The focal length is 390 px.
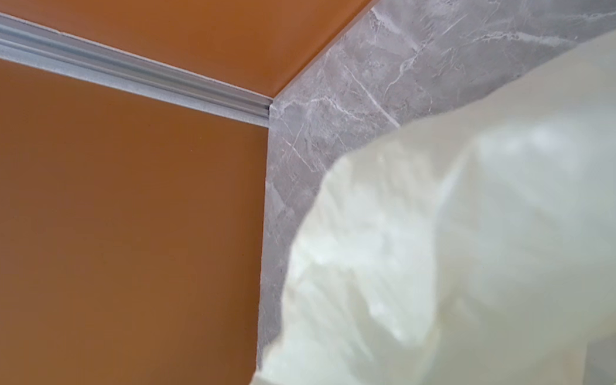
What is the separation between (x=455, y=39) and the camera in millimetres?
340

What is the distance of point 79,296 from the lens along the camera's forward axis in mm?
604

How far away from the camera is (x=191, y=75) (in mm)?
716

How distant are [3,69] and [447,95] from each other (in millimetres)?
621

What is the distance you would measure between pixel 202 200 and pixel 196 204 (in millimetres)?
13

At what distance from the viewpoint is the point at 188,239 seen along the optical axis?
67.3 cm

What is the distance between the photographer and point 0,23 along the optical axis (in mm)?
604

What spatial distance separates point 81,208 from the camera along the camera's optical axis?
627 millimetres

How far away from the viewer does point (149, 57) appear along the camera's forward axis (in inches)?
26.67

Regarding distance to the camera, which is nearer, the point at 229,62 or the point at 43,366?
the point at 43,366

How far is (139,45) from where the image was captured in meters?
0.65

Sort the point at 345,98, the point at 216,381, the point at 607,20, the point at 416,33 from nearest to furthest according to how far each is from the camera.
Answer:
the point at 607,20, the point at 416,33, the point at 345,98, the point at 216,381

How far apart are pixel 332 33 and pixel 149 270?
1.421 ft

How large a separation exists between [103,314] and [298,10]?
48.6cm

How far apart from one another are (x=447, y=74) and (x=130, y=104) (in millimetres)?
534

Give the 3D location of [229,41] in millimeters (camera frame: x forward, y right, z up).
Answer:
(620, -115, 217)

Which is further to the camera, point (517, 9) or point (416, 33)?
point (416, 33)

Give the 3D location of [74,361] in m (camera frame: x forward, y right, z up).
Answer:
(0.587, -0.309, -0.212)

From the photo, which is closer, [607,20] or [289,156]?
[607,20]

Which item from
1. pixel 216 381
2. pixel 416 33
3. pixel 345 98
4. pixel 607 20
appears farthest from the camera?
pixel 216 381

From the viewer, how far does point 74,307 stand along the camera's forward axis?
0.60 metres

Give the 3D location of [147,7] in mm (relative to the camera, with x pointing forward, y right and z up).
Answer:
(569, -213, 236)

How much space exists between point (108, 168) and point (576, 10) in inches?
25.12
